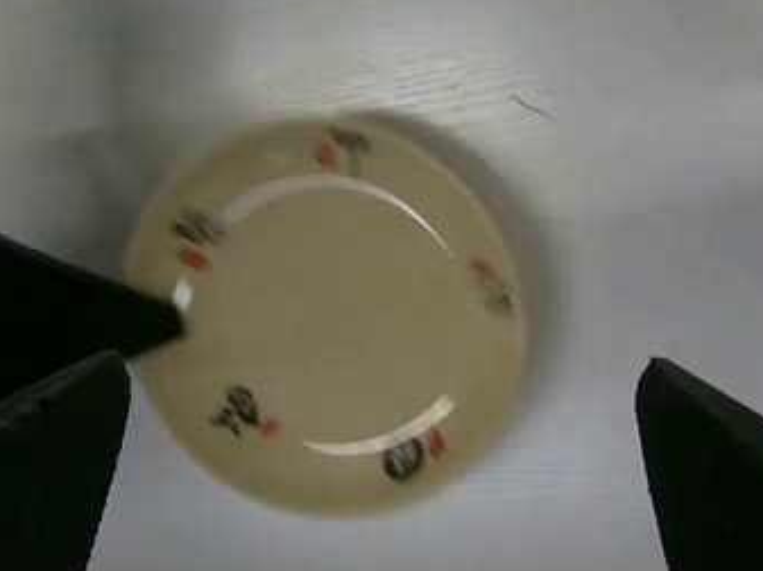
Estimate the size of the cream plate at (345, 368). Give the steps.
Actual span ≈ 14.8 cm
Opposite edges: (222, 148), (432, 490)
Span in the image = √((432 - 222)² + (490 - 148)²) = 401 px
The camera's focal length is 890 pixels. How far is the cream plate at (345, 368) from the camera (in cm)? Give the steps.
Distance = focal length × actual span / span in the image = 890 × 14.8 / 401 = 32.8 cm
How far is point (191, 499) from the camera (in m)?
0.386
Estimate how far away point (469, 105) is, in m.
0.321
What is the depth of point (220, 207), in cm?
33.5
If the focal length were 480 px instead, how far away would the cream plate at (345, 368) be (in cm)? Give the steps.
Distance = focal length × actual span / span in the image = 480 × 14.8 / 401 = 17.7 cm
